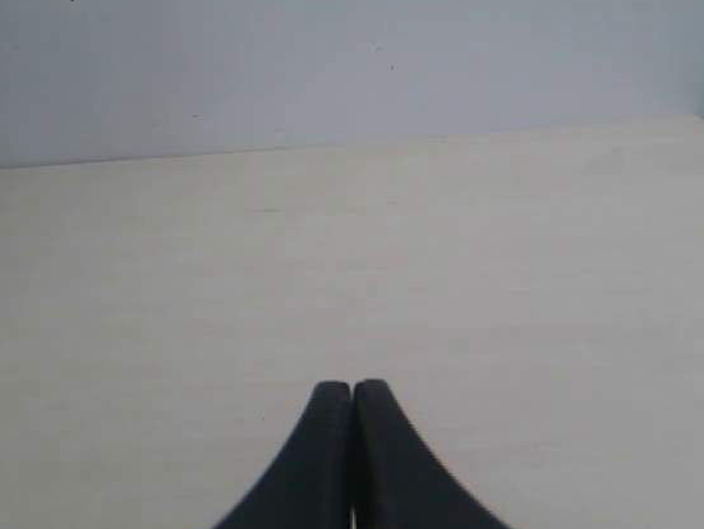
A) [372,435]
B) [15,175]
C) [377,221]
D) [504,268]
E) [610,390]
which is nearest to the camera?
[372,435]

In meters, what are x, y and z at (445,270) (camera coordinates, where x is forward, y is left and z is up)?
(0.470, -0.070, -0.004)

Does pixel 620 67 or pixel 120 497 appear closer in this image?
pixel 120 497

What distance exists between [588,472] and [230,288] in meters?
0.27

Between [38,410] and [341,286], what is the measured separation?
0.21 meters

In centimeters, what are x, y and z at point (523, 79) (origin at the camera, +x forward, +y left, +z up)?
(65.7, -17.8, 19.2)

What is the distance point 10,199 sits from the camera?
0.59 meters

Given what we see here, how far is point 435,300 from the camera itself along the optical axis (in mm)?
440

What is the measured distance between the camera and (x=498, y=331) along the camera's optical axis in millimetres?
411

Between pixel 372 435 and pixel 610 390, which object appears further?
pixel 610 390

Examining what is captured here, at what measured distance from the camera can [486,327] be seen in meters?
0.41

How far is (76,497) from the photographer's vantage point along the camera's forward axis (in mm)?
319

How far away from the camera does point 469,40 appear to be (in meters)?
0.63

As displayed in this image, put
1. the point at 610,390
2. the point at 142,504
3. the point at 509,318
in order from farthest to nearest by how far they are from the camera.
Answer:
the point at 509,318, the point at 610,390, the point at 142,504

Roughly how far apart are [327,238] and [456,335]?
154 millimetres

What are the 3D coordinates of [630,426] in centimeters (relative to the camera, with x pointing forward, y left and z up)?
(34.5, -15.0, -8.7)

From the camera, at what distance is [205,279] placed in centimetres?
47.2

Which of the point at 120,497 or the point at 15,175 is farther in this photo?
the point at 15,175

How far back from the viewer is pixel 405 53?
0.63m

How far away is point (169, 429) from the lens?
354 mm

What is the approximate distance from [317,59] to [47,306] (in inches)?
13.73

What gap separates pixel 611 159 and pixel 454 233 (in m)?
0.21

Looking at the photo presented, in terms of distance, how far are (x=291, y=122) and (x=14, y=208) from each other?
280 millimetres
